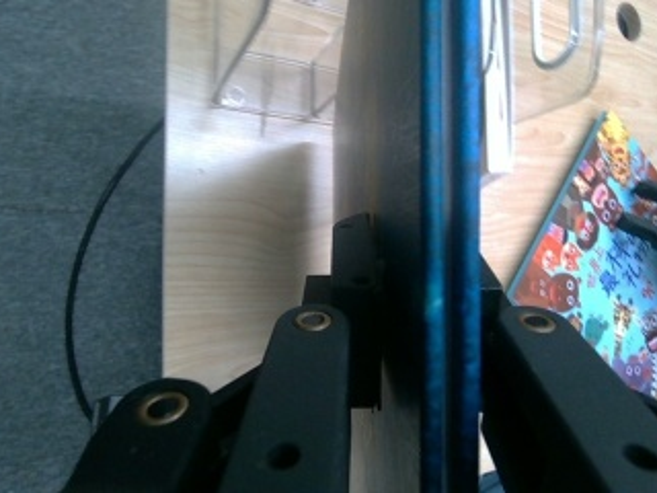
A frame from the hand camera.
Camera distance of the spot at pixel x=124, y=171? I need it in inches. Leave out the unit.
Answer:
35.7
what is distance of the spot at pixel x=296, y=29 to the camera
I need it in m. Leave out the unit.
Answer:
0.371
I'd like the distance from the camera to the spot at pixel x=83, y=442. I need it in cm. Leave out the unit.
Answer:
86.4
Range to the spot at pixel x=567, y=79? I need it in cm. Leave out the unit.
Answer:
31.9
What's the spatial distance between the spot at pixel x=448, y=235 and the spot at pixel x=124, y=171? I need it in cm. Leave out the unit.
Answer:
95.4
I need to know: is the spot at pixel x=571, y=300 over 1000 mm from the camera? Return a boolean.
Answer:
False
